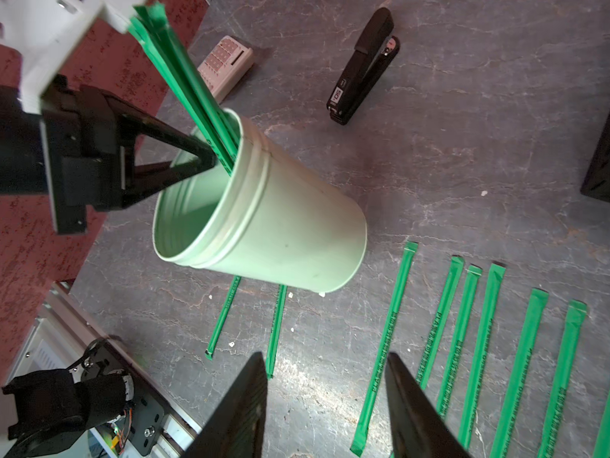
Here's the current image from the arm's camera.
1. Would the hand remain short of the storage container at [282, 236] following a 6 in forward move along its axis?
No
2. Are the gripper and the storage container at [282, 236] aligned to within 2 in?
Yes
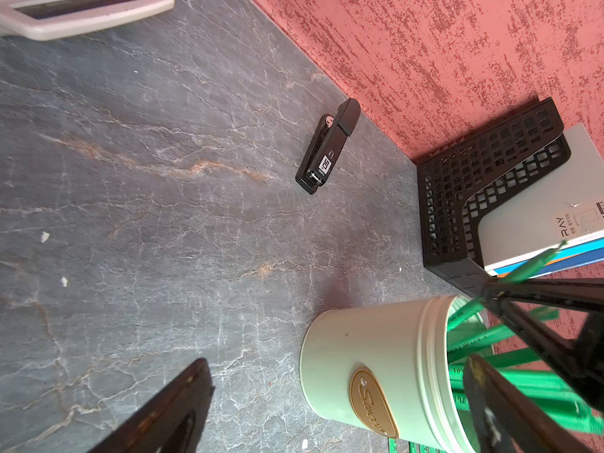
3. Would the hand remain short of the black stapler following a 4.8 in forward move along its axis?
Yes
4. Are the gripper and the black stapler aligned to within 0.4 in?
No
